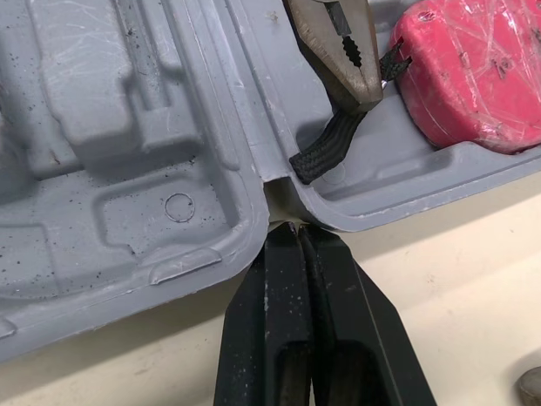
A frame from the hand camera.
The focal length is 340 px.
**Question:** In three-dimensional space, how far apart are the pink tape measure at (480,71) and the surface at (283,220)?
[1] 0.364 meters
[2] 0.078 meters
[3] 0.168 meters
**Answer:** [2]

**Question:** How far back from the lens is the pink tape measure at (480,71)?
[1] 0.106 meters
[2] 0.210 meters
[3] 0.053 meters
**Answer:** [1]

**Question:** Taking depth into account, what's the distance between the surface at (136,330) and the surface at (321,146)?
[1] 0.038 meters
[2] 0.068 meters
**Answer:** [2]

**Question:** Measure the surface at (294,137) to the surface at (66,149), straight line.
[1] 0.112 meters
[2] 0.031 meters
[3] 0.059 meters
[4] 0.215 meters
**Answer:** [3]

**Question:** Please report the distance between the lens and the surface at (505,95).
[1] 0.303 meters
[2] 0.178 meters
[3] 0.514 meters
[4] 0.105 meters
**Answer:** [4]

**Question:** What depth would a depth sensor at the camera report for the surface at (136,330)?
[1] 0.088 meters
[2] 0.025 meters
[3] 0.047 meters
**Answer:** [1]

